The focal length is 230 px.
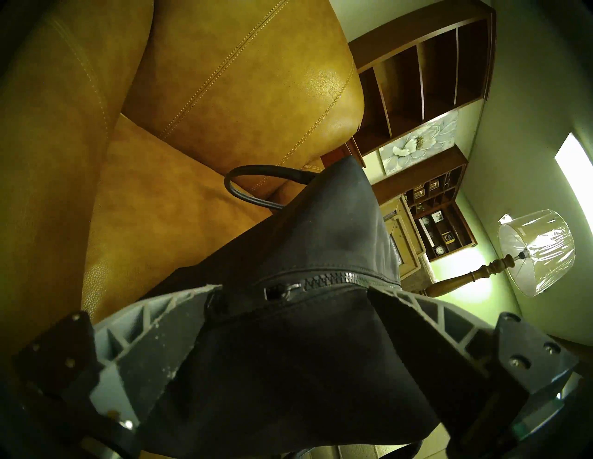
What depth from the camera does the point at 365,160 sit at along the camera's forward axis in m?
2.817

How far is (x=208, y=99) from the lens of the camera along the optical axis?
1.342 feet

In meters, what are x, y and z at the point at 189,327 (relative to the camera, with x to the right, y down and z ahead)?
(-0.043, 0.040, 0.087)

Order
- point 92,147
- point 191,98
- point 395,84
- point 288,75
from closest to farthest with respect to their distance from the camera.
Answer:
point 92,147, point 191,98, point 288,75, point 395,84

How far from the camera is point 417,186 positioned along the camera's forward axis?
3214 millimetres

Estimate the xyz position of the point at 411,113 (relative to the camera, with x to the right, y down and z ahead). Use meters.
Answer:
(1.109, -1.091, 1.994)

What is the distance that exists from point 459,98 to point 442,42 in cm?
61.9

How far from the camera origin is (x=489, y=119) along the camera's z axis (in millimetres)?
2312

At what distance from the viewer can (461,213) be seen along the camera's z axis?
414.0 centimetres

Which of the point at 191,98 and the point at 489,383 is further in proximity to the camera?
the point at 191,98

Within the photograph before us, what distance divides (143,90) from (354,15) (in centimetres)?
158.7

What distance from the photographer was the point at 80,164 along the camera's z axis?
13.4 cm

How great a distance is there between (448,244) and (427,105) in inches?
129.90

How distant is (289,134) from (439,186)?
12.854ft

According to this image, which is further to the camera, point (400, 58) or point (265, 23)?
point (400, 58)

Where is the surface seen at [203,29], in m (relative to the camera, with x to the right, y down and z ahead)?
(-0.157, -0.341, 0.325)

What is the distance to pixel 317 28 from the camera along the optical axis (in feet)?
1.449

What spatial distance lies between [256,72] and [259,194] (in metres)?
0.339

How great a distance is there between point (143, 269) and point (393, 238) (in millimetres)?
936

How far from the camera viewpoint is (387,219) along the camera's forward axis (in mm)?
937

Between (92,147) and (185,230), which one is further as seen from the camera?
(185,230)

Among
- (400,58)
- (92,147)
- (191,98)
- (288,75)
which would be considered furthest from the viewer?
(400,58)

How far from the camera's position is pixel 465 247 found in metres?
4.010
